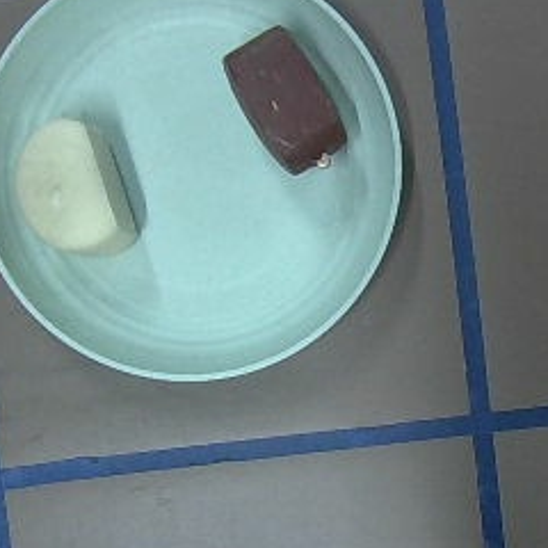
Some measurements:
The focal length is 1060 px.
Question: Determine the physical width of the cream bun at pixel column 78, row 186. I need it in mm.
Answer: Roughly 46mm.

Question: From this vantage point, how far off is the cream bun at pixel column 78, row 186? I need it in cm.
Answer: Roughly 47.8cm.

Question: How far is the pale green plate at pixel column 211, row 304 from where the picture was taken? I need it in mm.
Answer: Roughly 514mm.

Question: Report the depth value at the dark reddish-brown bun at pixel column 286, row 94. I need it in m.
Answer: Roughly 0.471m.

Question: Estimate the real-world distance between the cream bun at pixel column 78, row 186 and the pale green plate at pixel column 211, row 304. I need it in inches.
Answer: Roughly 3.2in.

